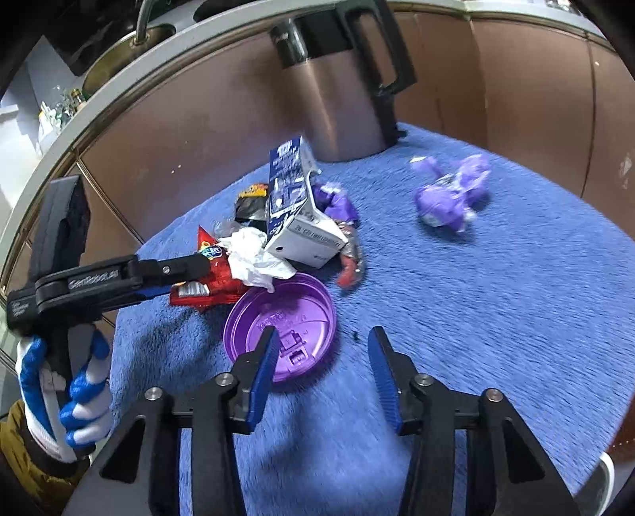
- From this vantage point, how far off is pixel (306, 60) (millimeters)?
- Approximately 234 millimetres
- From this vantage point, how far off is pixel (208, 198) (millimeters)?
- Approximately 448 millimetres
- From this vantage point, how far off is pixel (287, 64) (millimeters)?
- Approximately 253 millimetres
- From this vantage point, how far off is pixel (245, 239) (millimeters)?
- Approximately 175 millimetres
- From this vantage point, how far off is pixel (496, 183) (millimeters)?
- Approximately 202 millimetres
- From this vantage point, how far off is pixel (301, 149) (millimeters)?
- Approximately 214 millimetres
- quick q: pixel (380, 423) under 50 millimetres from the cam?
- No
